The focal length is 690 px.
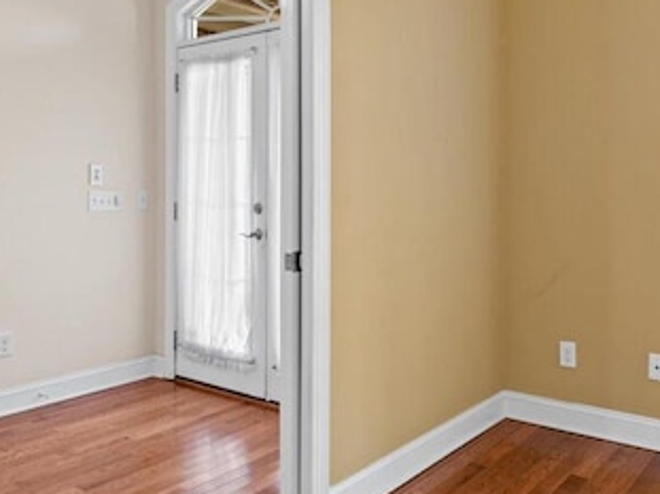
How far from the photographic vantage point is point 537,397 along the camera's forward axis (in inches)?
143

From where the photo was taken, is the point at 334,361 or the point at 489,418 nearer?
the point at 334,361

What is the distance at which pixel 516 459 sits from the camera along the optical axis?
126 inches

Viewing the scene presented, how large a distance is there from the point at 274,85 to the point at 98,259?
1557 millimetres

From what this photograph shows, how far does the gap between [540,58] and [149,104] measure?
254 centimetres

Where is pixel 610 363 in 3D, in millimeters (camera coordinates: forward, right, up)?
(3382, 1387, -571)

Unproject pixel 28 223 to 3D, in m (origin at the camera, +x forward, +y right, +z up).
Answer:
(3.99, -1.71, 0.14)

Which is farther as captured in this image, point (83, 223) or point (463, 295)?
point (83, 223)

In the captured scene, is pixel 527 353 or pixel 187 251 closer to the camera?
pixel 527 353

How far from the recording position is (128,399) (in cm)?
422

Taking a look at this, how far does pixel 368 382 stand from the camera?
2799 millimetres

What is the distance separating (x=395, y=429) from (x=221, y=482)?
776mm

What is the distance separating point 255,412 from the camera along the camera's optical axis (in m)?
3.95

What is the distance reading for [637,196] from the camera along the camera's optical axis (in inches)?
127

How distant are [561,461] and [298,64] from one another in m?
2.14

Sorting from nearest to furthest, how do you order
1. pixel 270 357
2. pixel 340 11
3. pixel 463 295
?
pixel 340 11, pixel 463 295, pixel 270 357

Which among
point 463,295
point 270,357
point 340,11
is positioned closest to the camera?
point 340,11

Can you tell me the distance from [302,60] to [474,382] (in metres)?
1.92

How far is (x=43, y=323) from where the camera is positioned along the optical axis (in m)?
4.10

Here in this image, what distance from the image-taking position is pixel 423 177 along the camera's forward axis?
3.06 metres

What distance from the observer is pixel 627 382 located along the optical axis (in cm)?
334

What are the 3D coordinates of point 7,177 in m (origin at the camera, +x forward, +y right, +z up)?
(3.88, -1.78, 0.40)

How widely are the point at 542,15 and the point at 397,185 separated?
1377 mm
